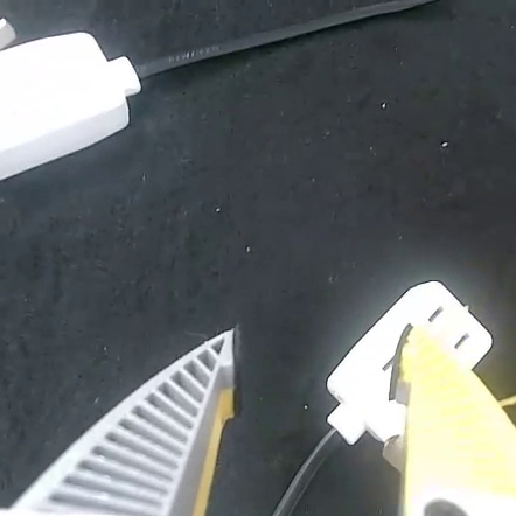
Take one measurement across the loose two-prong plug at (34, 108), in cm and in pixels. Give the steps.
True size ~ 4.1 cm
Endpoints: (30, 169), (39, 39)
Apparent size = sqrt((39 - 30)**2 + (169 - 39)**2) = 130 px
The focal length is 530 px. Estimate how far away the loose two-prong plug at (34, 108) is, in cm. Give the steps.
Depth = focal length * true size / apparent size = 530 * 4.1 / 130 = 16.7 cm
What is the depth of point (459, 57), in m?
0.223
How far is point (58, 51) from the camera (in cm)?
17.2
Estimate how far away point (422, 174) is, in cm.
20.7
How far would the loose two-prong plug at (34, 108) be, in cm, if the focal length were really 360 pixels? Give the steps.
Depth = focal length * true size / apparent size = 360 * 4.1 / 130 = 11.4 cm
